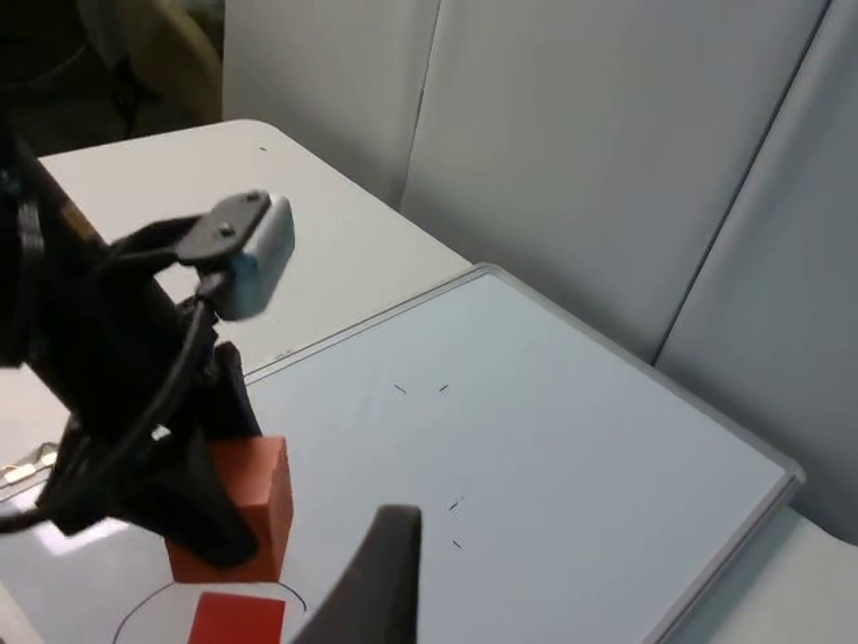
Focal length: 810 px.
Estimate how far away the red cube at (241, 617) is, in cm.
44.2
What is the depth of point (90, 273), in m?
0.320
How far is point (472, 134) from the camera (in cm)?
94.4
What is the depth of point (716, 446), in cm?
76.3
